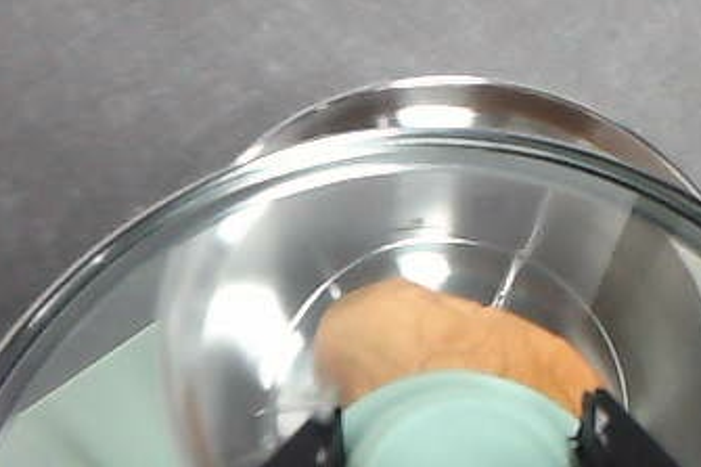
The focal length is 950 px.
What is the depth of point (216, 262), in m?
0.173
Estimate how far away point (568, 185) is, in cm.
17.9
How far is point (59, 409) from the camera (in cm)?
16.1
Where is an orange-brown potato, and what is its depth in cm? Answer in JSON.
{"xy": [438, 329], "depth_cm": 19.0}
